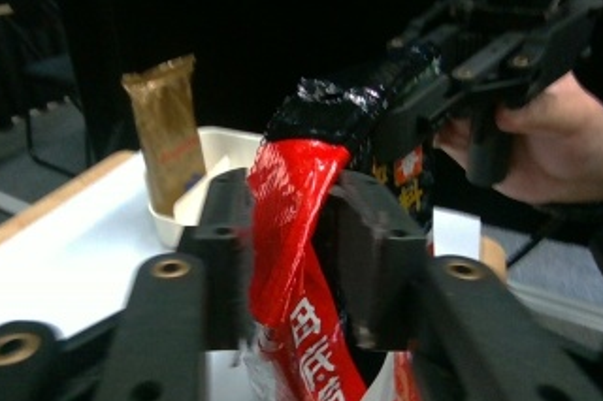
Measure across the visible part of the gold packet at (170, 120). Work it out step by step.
Actual size ≈ 13.5 cm
Edge pixels: (157, 66), (187, 189)
Size in the image = √((187 − 157)² + (189 − 66)²) = 127 px
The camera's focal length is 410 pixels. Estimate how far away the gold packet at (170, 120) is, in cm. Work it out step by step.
Distance from the camera = focal length × actual size ÷ size in the image = 410 × 13.5 ÷ 127 = 43.6 cm
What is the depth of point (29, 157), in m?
2.039
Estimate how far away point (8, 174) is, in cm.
190.6
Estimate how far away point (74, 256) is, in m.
0.454
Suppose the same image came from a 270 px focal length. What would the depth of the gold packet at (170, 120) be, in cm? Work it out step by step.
Distance from the camera = focal length × actual size ÷ size in the image = 270 × 13.5 ÷ 127 = 28.7 cm
